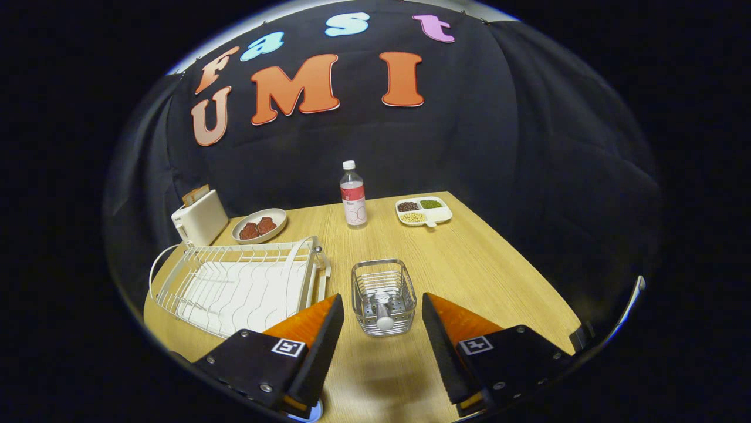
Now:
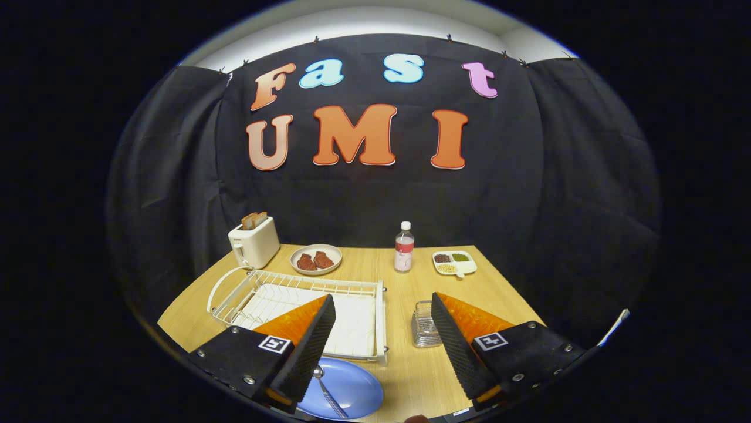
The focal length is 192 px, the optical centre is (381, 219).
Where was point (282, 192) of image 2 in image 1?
[227, 162]
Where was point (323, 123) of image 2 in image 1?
[260, 84]
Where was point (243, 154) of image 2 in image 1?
[190, 137]
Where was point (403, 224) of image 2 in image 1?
[346, 164]
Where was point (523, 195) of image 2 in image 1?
[498, 135]
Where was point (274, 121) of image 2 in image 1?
[215, 96]
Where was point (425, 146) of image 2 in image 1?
[374, 87]
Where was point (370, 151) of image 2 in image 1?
[310, 99]
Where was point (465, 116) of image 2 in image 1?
[418, 56]
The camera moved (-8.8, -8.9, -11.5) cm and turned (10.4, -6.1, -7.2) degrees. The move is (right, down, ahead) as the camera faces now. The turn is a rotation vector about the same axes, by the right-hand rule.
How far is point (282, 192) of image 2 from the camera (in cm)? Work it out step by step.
Same point in image 1: (227, 162)
Lens distortion: too large to triangulate
Estimated depth: about 80.0 cm
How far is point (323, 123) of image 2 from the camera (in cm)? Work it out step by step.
Same point in image 1: (260, 84)
Lens distortion: too large to triangulate
Estimated depth: about 67.9 cm
